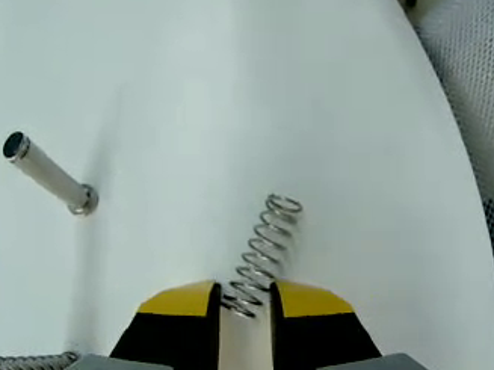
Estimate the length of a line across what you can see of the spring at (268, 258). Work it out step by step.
Physical span: about 1.5 cm
Opposite edges: (250, 249), (283, 265)
Span in pixels = sqrt((283 - 250)^2 + (265 - 249)^2) = 37 px
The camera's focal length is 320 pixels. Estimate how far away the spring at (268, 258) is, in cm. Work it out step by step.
Distance = focal length * physical span / span in pixels = 320 * 1.5 / 37 = 13.0 cm
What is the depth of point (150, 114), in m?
0.167
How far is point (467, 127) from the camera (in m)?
0.168
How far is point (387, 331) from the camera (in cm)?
10.9
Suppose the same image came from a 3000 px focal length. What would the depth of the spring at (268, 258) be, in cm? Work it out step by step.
Distance = focal length * physical span / span in pixels = 3000 * 1.5 / 37 = 121.6 cm
